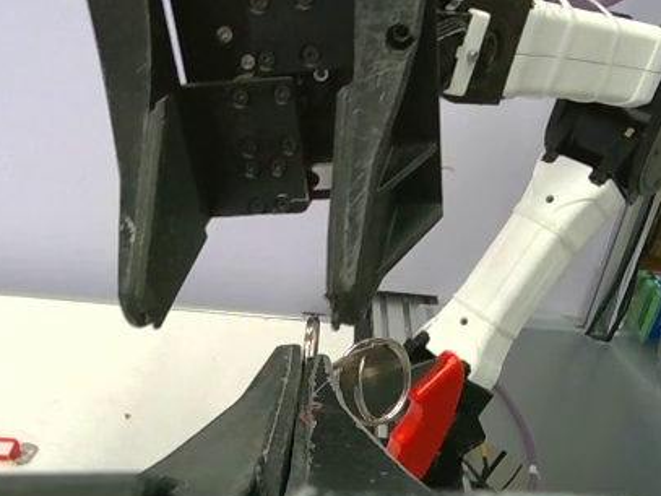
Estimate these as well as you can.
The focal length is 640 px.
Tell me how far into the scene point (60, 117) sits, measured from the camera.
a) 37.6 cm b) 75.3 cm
b)
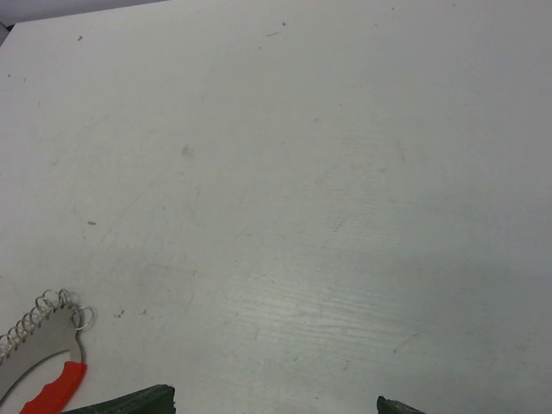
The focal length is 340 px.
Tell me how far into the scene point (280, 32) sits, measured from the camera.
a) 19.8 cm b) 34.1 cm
b)
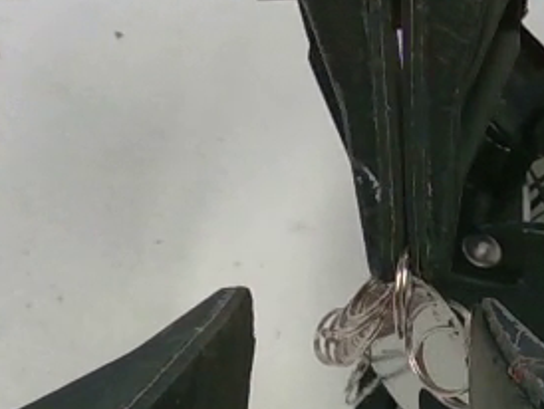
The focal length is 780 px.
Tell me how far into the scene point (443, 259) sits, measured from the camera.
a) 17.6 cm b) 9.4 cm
a)
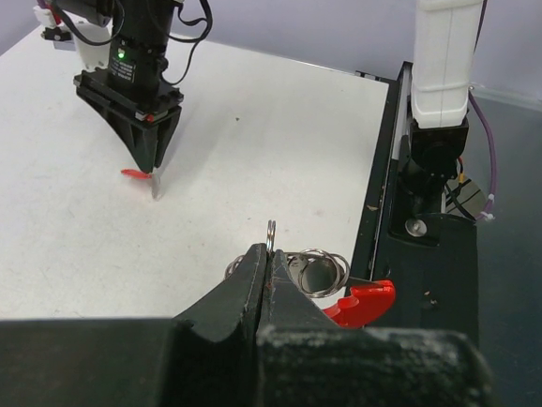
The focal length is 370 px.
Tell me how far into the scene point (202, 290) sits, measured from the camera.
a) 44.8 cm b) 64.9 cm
a)
